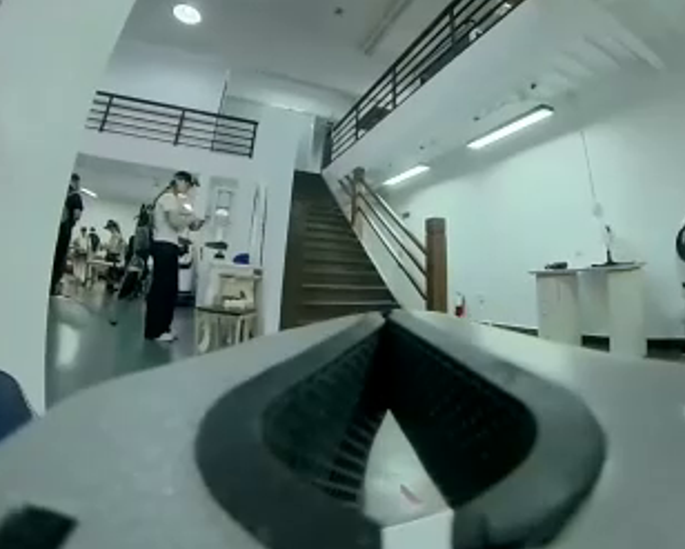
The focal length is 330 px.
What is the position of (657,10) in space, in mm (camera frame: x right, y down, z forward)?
(2294, -1664, 1271)

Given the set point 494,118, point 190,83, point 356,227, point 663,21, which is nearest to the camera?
point 663,21

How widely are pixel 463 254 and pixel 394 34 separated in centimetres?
371.8

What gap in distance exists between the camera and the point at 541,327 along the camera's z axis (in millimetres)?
2809

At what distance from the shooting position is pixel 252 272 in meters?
2.71

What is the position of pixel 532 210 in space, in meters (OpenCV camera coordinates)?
(1.999, -0.576, 3.194)

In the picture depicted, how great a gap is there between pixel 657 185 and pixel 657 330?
118.1cm

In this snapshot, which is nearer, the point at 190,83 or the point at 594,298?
the point at 594,298

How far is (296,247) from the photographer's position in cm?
264.4

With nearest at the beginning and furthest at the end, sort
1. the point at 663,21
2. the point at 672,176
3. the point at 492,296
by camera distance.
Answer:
the point at 663,21 < the point at 672,176 < the point at 492,296

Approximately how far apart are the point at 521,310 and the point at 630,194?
161.9 centimetres

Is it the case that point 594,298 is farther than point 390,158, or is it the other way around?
point 390,158

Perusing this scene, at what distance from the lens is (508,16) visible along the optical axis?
1.84m

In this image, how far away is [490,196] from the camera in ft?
12.10

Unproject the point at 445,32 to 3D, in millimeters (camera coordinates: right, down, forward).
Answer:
(1103, -2499, 2781)

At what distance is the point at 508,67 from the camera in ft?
7.14

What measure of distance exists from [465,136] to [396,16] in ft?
7.72

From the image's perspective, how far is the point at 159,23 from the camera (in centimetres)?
433.9

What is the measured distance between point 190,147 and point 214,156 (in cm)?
44.8

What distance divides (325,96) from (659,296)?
5.78m

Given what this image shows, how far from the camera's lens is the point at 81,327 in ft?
8.88

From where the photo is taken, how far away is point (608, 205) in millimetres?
2460

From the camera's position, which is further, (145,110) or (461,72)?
(145,110)
